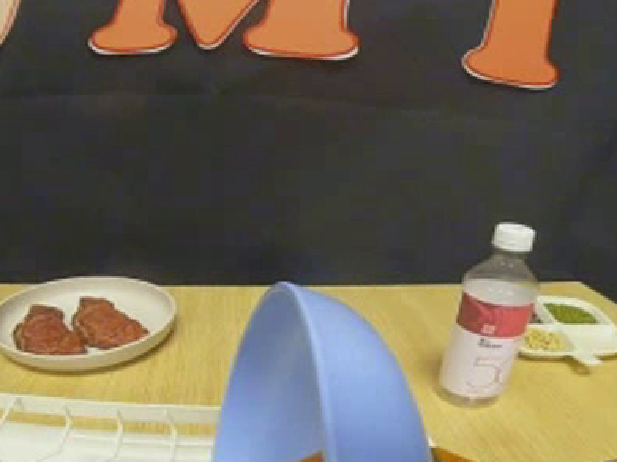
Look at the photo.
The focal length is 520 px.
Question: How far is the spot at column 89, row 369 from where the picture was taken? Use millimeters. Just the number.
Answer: 403

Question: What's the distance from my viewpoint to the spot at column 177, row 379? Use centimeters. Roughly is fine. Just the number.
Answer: 41

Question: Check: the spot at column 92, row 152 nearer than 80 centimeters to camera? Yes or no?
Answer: yes

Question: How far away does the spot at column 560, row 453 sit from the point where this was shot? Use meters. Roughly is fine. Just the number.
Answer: 0.32

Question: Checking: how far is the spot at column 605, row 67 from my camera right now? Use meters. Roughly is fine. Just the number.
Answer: 0.64

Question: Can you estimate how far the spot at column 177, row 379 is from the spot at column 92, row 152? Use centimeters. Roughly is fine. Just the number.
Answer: 36

